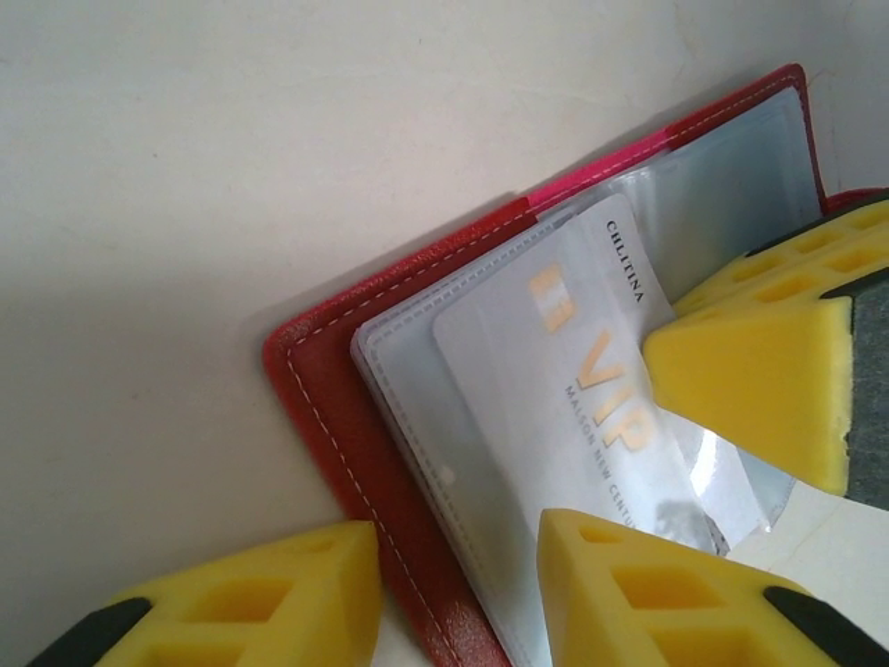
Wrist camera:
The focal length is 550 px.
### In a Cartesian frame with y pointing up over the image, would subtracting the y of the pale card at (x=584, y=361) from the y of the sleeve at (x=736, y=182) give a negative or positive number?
positive

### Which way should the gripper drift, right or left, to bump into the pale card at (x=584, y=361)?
right

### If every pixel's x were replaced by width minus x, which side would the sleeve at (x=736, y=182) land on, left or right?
left

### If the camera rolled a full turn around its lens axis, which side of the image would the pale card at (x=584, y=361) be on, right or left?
right

